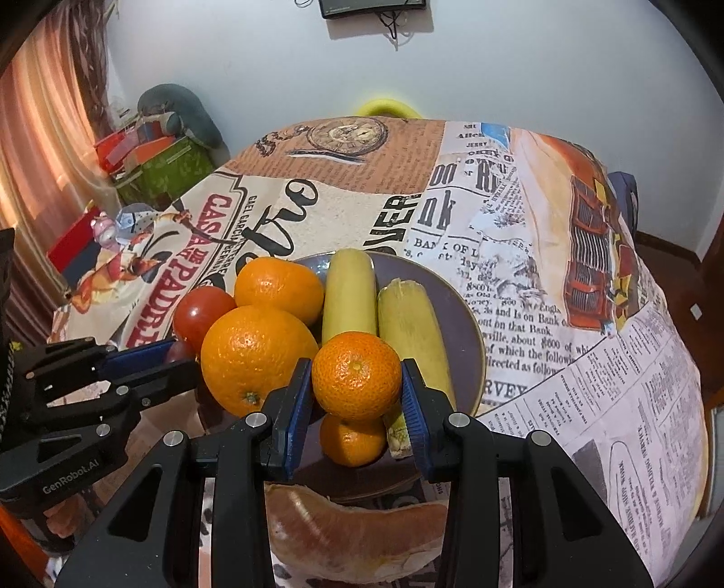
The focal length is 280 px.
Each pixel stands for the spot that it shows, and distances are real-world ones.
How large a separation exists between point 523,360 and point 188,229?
0.395 metres

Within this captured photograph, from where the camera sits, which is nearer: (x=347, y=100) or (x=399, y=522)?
(x=399, y=522)

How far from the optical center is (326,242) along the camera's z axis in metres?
0.285

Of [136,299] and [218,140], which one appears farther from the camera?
[218,140]

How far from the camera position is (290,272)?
17.4cm

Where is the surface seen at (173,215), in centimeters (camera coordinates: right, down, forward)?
(-24.3, -11.3, 31.0)

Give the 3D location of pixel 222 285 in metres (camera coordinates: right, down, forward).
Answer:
(-0.128, -0.014, 0.251)

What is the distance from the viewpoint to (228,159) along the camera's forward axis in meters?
1.320

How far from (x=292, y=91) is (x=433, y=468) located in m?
1.366

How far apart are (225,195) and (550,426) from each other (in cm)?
44.7

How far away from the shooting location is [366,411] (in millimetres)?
100

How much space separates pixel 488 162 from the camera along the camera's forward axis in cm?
29.7

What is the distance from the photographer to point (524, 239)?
0.736ft

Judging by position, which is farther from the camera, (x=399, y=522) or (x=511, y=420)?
(x=511, y=420)

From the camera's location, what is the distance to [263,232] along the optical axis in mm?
301

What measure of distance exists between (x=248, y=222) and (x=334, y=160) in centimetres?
15.3

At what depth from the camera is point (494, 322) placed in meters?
0.185

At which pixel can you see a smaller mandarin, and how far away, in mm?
(353, 441), 122 mm
